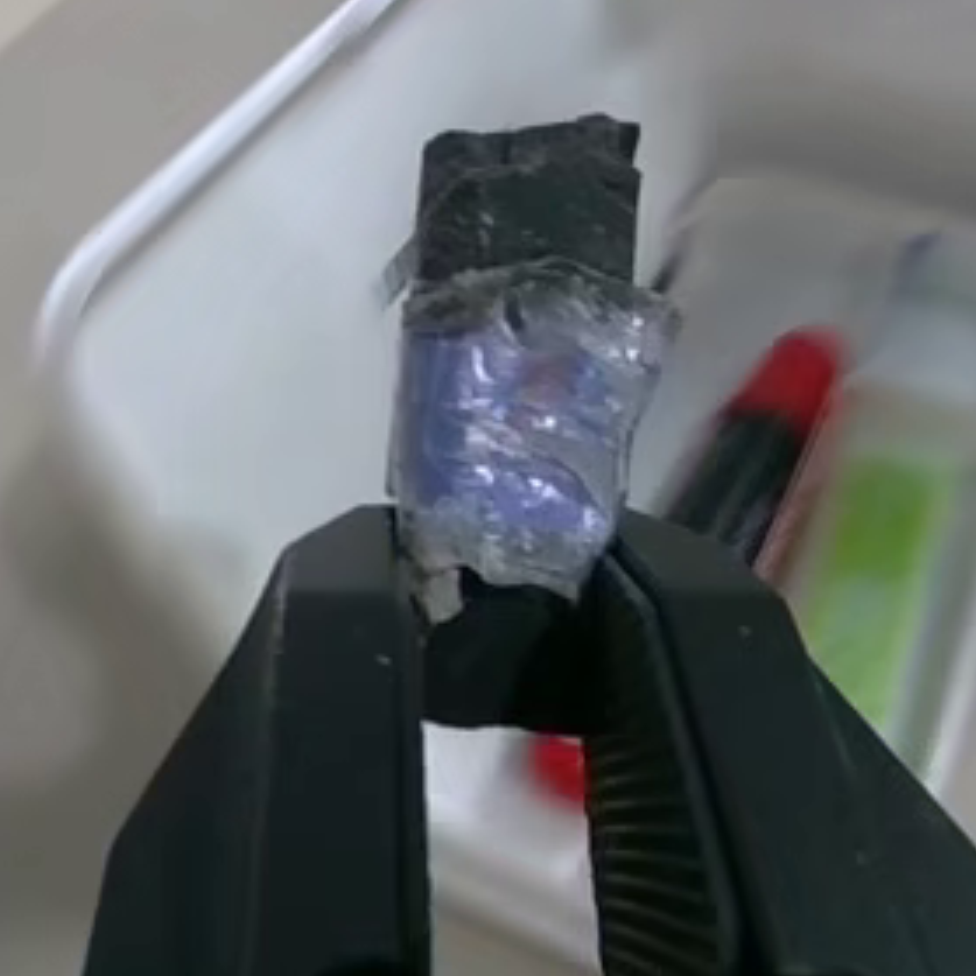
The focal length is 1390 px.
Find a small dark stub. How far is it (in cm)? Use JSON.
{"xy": [512, 369], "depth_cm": 9.4}
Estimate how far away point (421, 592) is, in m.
0.089
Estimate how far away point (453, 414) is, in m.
0.093
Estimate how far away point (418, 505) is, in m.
0.091
